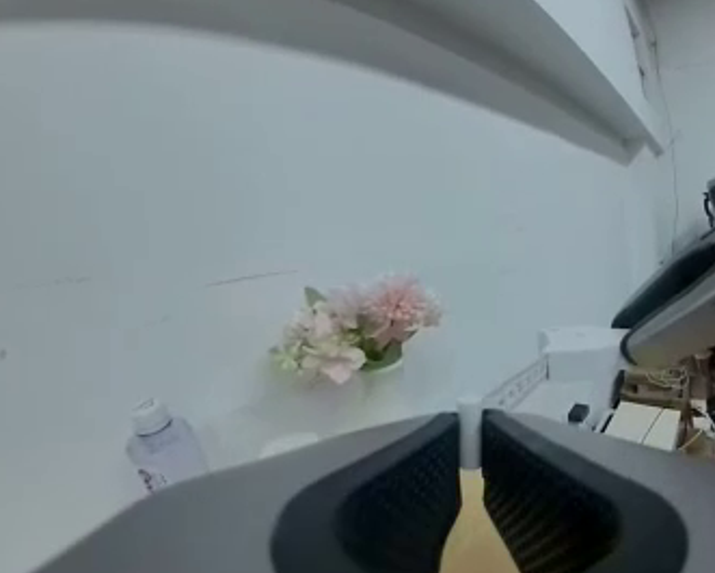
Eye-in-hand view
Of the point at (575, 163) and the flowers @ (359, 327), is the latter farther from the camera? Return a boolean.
False
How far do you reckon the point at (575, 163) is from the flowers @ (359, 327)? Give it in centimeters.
100.0
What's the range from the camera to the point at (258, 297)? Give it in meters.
0.381
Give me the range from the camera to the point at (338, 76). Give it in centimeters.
40.9
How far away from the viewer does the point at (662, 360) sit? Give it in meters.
0.126
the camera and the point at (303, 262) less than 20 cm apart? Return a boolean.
False
